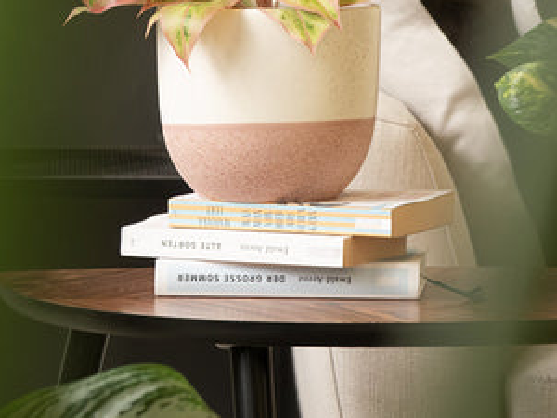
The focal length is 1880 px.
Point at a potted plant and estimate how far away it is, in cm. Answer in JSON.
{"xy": [262, 12], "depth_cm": 139.2}
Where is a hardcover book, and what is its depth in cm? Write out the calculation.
Location: (255, 244)
Opposite edges: (121, 236), (403, 251)
Span in the image = √((403 - 121)² + (251 - 236)²) = 282 px
True span ≈ 20.9 cm
Depth = focal length · true span / span in the image = 1880 · 20.9 / 282 = 139.3 cm
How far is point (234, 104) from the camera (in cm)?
141.4
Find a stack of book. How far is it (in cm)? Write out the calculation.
Location: (288, 246)
Opposite edges: (121, 253), (452, 216)
Span in the image = √((452 - 121)² + (253 - 216)²) = 333 px
True span ≈ 24.8 cm
Depth = focal length · true span / span in the image = 1880 · 24.8 / 333 = 140.0 cm
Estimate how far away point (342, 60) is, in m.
1.413
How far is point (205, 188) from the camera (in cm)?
144.7
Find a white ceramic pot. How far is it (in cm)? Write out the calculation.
Location: (270, 108)
Opposite edges: (162, 129), (377, 86)
Span in the image = √((377 - 162)² + (129 - 86)²) = 219 px
True span ≈ 16.6 cm
Depth = focal length · true span / span in the image = 1880 · 16.6 / 219 = 142.5 cm
